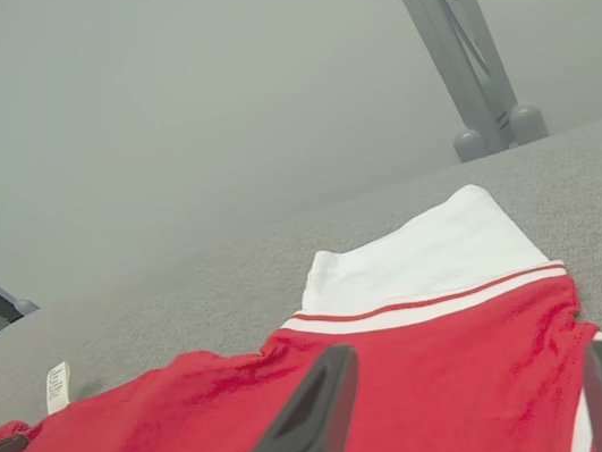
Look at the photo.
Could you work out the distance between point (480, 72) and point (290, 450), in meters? 0.631m.
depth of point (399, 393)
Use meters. 0.242m.
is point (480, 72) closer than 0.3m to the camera No.
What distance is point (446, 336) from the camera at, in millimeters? 249mm.
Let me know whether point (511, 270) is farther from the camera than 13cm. Yes.
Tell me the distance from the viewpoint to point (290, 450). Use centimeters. 8.1cm.
